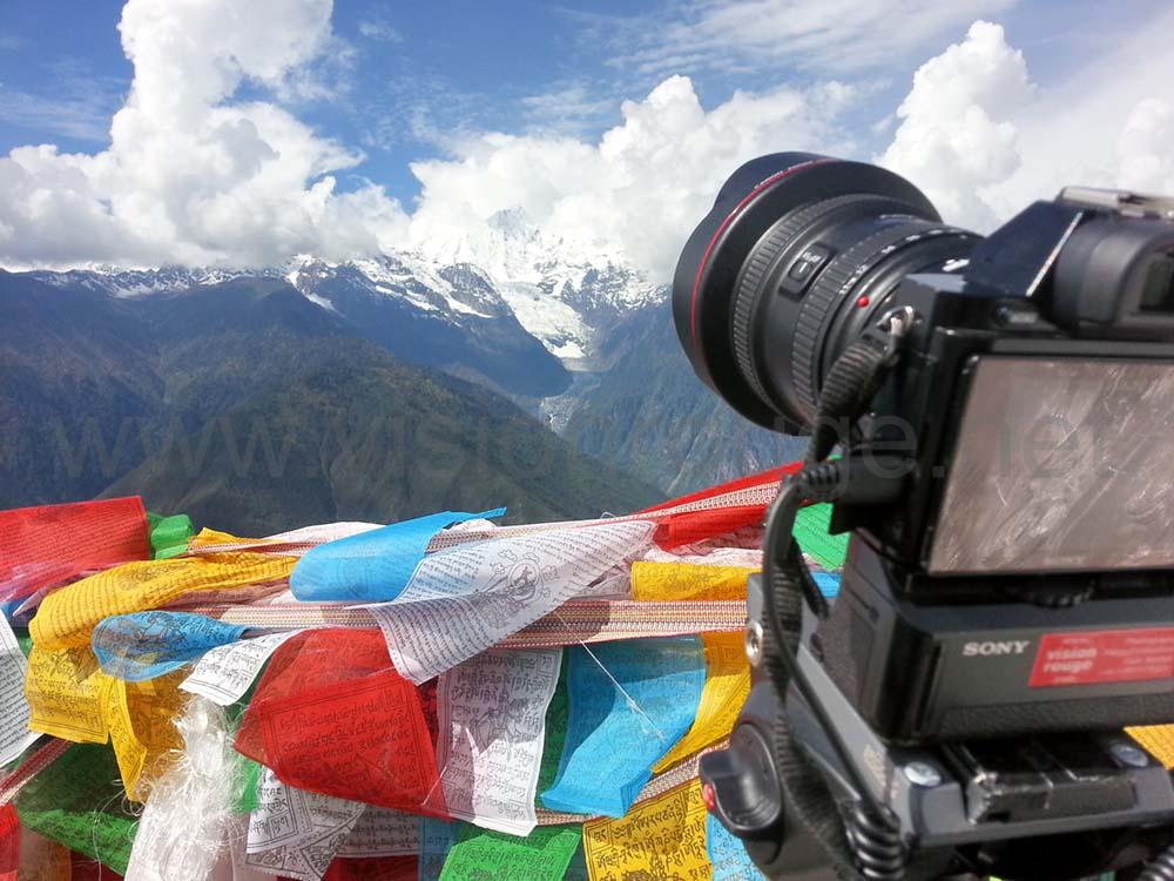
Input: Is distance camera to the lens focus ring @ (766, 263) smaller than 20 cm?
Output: No.
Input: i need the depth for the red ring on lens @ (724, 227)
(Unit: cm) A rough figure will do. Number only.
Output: 36
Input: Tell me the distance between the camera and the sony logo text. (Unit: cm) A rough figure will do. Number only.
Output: 27
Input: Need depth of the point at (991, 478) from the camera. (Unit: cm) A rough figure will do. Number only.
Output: 27
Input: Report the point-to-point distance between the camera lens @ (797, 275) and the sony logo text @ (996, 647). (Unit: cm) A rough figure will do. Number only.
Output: 13
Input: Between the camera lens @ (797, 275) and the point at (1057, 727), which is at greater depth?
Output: camera lens @ (797, 275)
